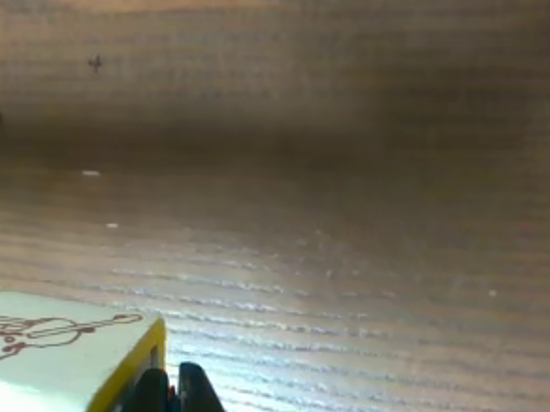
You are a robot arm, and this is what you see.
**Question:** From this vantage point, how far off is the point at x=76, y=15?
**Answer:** 0.19 m.

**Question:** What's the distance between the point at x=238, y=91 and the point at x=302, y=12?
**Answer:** 0.03 m.

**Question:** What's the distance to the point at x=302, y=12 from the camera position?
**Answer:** 0.18 m.

